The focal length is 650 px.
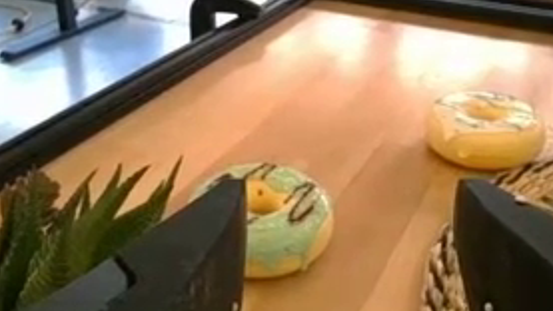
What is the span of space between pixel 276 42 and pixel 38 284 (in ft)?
1.68

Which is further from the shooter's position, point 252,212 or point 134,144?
point 134,144

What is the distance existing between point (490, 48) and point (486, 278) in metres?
0.63

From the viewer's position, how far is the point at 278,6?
2.421 feet

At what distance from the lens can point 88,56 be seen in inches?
121.16

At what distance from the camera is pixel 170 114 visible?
521 mm

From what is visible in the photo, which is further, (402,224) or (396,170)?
(396,170)

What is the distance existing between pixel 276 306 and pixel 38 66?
2878mm

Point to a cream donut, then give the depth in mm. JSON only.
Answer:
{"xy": [488, 124], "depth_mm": 437}

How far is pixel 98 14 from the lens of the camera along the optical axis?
355.4 centimetres

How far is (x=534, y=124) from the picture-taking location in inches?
17.31

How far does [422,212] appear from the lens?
401 mm

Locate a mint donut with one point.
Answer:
[260,218]

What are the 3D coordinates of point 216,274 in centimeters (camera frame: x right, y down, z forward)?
(-0.7, 1.4, 8.2)

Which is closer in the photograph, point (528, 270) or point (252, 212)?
point (528, 270)

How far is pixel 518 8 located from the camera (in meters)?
0.74

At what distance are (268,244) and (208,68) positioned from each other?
306 mm

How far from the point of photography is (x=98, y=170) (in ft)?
1.46

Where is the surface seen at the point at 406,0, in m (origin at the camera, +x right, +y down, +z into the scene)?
(0.160, -0.191, 0.781)
